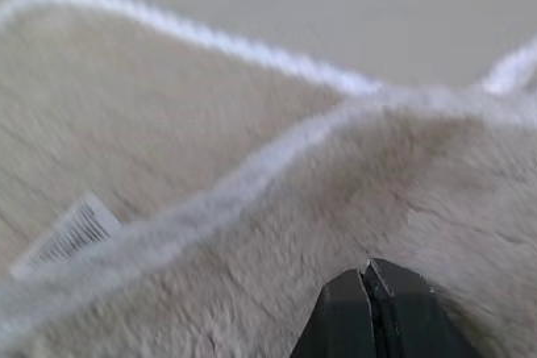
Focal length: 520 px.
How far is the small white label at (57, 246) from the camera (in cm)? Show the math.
Actual span ≈ 2.4 cm
Edge pixels: (18, 277), (107, 208)
Span in the image = sqrt((107 - 18)^2 + (277 - 208)^2) = 113 px
Distance from the camera = focal length * actual span / span in the image = 520 * 2.4 / 113 = 11.0 cm
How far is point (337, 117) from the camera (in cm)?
11.5
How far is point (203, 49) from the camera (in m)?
0.166
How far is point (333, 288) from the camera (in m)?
0.081
